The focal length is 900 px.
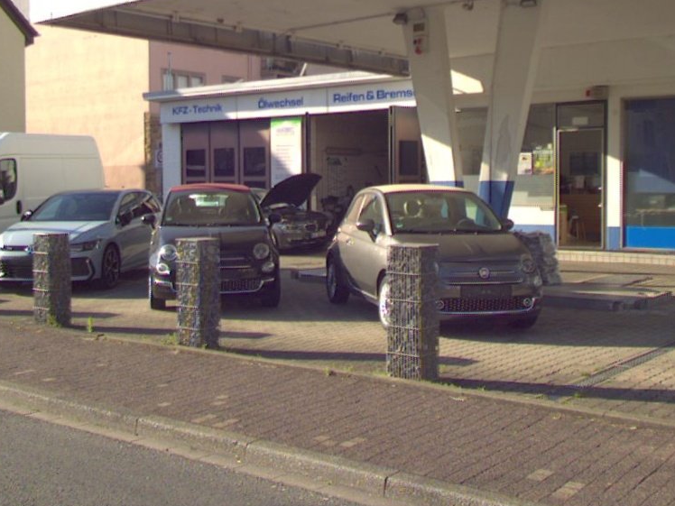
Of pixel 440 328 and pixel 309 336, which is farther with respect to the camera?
pixel 309 336

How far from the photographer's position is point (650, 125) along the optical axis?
55.9 feet

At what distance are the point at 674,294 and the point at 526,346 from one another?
4304mm

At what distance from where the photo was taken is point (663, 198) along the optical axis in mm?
16962

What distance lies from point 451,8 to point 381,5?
1.08m

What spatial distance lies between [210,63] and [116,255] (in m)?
32.4

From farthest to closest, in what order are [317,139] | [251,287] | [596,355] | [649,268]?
1. [317,139]
2. [649,268]
3. [251,287]
4. [596,355]

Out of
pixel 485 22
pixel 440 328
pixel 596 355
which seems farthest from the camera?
pixel 485 22

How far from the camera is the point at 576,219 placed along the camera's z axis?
20.2 m

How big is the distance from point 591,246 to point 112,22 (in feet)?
42.3

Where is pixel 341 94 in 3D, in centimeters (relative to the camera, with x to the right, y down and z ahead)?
(7, -373, 2157)

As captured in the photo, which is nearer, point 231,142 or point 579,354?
point 579,354

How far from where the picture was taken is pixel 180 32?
43.8ft

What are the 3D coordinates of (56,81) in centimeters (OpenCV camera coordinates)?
(-1440, -852, 4475)

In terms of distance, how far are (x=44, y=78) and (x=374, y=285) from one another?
39.2m

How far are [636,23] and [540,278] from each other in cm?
727

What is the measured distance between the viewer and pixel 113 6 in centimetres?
1046

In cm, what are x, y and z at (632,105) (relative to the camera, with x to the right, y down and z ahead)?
(546, -269, 1719)

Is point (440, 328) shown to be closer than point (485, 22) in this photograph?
Yes

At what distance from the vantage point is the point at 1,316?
10.8 metres

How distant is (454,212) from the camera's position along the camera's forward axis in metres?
9.98

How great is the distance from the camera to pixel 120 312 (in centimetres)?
1077

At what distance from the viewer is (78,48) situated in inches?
1714
